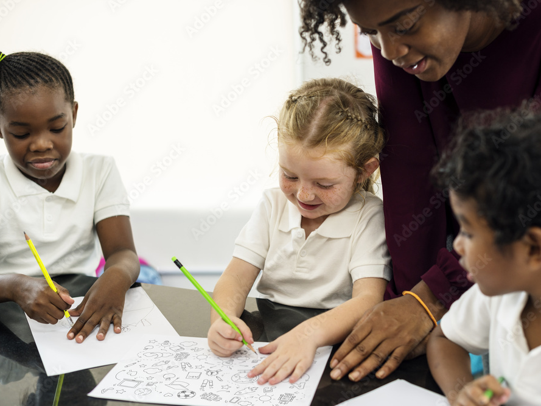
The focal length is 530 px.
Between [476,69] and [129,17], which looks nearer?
[476,69]

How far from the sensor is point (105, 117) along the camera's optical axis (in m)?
2.67

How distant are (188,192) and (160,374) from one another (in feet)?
6.29

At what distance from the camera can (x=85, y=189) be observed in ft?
5.10

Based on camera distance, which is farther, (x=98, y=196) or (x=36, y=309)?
(x=98, y=196)

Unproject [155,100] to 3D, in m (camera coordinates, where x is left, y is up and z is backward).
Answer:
(0.58, 0.51, -2.66)

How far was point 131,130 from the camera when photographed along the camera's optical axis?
2.70 meters

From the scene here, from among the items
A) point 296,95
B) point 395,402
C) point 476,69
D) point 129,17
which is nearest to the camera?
point 395,402

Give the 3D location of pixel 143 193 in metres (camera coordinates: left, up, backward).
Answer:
(0.67, 0.05, -2.78)

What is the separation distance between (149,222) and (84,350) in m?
1.82

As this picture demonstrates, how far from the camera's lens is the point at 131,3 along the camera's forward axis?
2577 millimetres

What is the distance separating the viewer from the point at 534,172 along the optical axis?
631 mm

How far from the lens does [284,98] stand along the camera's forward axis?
8.13ft

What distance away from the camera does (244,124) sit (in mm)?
2662

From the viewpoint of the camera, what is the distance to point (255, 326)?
3.57 feet

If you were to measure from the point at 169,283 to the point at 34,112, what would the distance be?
1690 millimetres

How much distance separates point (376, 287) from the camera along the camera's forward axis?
1155 mm

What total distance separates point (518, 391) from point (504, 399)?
0.27ft

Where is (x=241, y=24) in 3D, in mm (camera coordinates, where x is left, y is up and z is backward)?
(142, 867, -2570)

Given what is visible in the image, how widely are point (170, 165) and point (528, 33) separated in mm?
2066

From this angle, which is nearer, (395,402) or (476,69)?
(395,402)

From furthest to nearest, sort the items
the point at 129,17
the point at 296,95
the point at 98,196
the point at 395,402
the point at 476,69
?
the point at 129,17, the point at 98,196, the point at 296,95, the point at 476,69, the point at 395,402

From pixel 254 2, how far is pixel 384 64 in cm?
158
